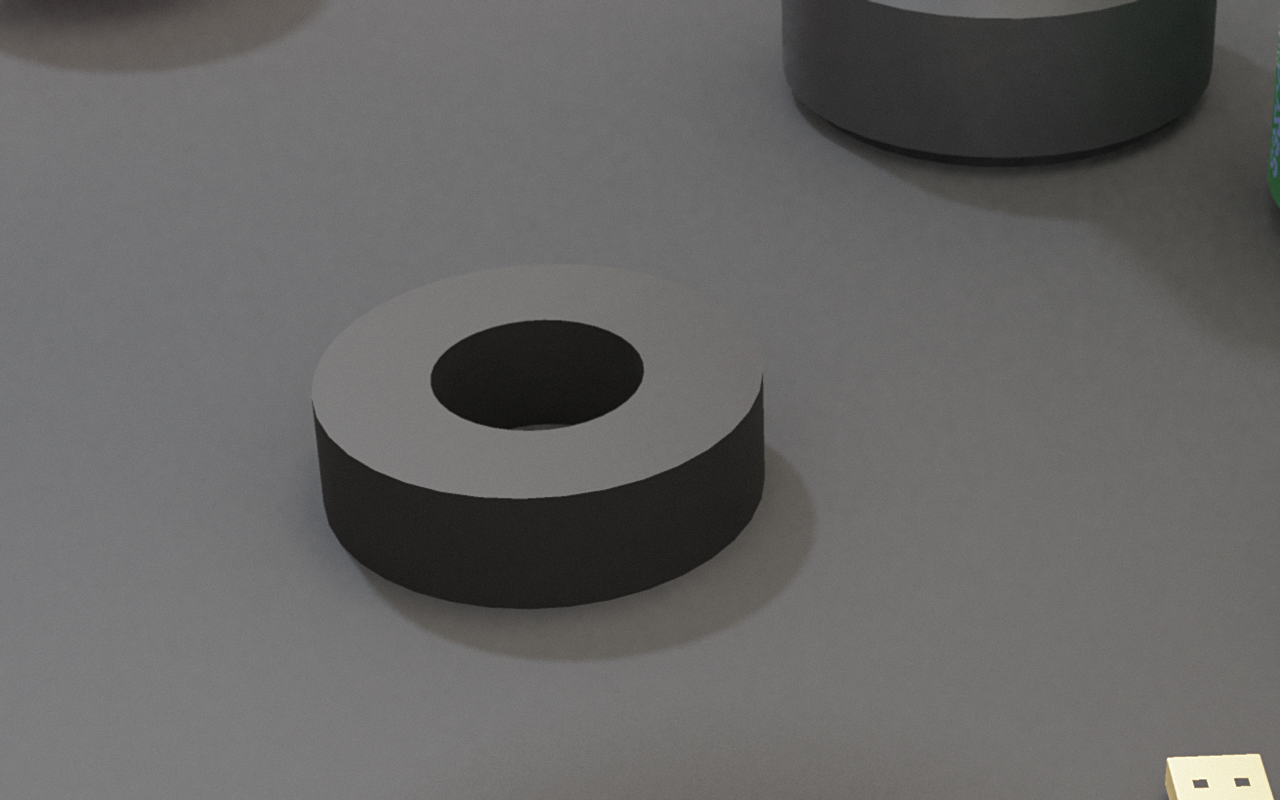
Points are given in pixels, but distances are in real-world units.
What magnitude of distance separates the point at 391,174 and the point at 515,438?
0.413 ft

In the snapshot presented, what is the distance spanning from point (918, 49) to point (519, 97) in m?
0.084

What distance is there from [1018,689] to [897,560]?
35 millimetres

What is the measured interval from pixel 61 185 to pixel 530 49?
0.099 m

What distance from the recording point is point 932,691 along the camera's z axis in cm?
40.8

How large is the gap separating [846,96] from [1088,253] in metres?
0.058

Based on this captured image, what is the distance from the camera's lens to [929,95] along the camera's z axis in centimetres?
53.0

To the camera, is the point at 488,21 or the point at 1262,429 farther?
the point at 488,21

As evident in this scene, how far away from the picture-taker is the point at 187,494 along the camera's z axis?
1.500 ft

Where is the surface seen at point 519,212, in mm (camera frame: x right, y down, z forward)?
(-21, -33, 531)

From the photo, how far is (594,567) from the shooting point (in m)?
0.426

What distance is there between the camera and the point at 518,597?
0.427 m

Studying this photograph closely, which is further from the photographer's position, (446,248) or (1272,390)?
(446,248)

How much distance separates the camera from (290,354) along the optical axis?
49.2cm

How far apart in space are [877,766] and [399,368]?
10.2 centimetres

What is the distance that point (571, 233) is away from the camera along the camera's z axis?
0.524 meters

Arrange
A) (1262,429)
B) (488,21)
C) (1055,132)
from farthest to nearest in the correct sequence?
(488,21) > (1055,132) > (1262,429)

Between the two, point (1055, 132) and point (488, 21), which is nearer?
point (1055, 132)

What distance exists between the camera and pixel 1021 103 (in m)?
0.527

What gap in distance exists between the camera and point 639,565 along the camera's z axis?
428 mm

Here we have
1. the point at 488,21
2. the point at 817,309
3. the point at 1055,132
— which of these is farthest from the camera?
the point at 488,21

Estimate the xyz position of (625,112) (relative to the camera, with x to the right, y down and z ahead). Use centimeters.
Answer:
(-0.3, -5.4, 56.3)

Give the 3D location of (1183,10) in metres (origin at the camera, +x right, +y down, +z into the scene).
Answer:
(0.097, -0.069, 0.533)
